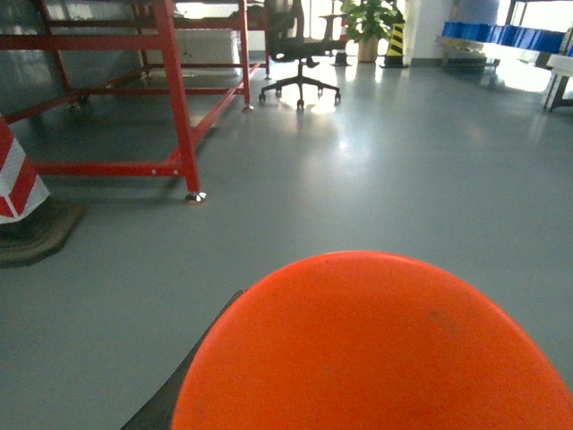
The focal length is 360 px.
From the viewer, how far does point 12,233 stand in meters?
1.10

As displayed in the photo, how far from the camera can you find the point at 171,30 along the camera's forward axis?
1089 mm

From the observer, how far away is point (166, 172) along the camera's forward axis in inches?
52.89

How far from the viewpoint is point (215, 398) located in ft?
0.46

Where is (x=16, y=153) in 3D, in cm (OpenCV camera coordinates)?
(-85.7, -21.5, 111.0)

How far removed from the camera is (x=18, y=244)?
1.10 meters

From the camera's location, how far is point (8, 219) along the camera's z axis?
3.532 ft

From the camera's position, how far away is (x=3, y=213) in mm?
1066

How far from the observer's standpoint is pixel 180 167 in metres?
1.33

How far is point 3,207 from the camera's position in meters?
1.06

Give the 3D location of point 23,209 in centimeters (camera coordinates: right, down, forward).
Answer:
(-82.9, -4.2, 110.2)

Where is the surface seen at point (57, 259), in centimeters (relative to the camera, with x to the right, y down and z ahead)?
(-72.0, 11.2, 109.5)
